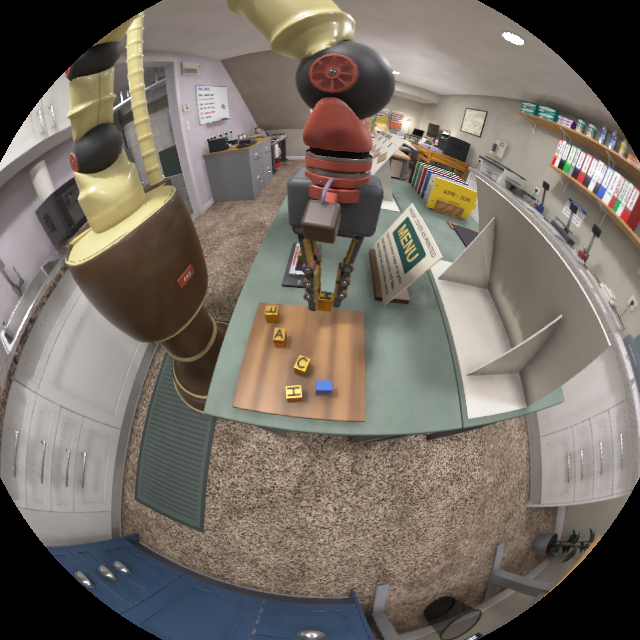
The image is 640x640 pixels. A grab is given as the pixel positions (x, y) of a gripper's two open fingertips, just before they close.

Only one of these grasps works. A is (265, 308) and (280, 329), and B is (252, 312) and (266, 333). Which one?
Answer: A

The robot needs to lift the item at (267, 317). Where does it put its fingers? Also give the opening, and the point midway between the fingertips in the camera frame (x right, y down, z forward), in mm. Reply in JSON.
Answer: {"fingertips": [[262, 317], [283, 318]], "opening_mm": 39, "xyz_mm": [-82, -4, 371]}

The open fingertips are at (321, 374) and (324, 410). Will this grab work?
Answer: Yes

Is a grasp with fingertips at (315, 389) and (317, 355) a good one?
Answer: No

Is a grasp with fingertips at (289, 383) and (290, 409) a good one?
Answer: Yes

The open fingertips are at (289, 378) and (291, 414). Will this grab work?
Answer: Yes

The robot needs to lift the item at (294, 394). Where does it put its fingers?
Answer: [[280, 395], [308, 394]]

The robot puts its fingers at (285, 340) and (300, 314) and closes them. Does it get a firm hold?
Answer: No

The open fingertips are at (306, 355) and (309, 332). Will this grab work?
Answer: No

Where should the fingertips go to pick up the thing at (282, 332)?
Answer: [[269, 340], [292, 340]]

